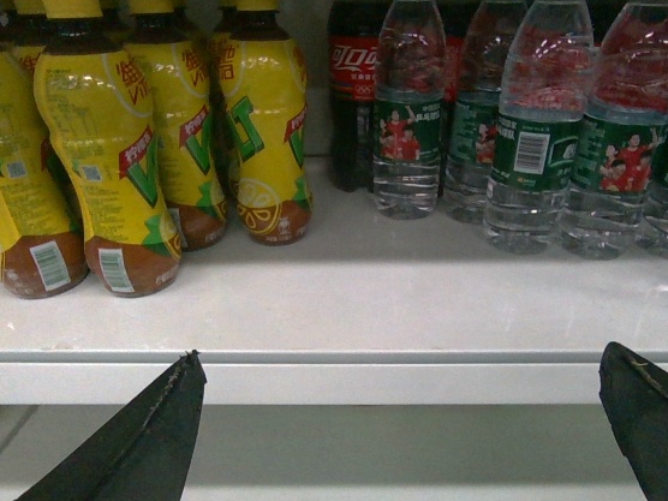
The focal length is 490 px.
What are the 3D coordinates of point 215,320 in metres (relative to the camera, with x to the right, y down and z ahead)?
(-0.084, 0.050, 0.344)

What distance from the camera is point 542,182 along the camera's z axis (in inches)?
14.75

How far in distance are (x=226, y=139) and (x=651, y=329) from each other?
0.357 meters

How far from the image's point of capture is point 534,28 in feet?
1.125

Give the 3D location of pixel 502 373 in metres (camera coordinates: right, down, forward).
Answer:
(0.109, 0.079, 0.303)

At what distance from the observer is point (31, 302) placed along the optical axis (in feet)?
1.197

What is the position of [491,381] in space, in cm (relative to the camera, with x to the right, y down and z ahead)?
(10.2, 8.5, 30.4)

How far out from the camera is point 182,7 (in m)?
0.376

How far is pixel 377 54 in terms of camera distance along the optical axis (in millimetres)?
424

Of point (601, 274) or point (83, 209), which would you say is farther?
point (601, 274)

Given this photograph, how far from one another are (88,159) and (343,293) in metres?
0.195

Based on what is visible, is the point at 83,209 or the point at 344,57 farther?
the point at 344,57

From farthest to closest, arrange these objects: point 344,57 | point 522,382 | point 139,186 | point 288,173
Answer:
point 344,57, point 288,173, point 139,186, point 522,382

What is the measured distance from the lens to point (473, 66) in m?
0.407

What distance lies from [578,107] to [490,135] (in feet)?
0.261

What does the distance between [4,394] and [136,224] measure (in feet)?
0.458

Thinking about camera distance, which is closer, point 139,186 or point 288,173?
point 139,186

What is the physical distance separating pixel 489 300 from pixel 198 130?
26.1 centimetres

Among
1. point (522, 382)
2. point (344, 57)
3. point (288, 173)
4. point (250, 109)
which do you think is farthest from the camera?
point (344, 57)

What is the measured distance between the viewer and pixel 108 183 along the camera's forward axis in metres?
0.321

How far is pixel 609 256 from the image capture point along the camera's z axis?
39.8cm

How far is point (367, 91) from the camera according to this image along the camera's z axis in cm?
47.2

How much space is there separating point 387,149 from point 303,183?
0.287 ft
